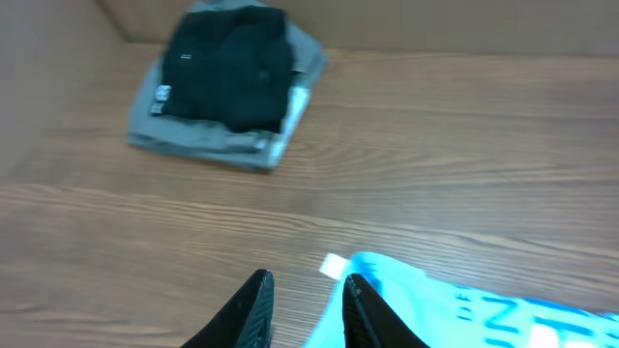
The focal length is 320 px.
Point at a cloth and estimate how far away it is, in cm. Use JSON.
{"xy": [228, 52], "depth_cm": 45.3}
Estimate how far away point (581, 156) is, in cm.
43.5
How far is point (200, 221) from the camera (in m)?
0.427
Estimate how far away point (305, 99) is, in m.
0.527
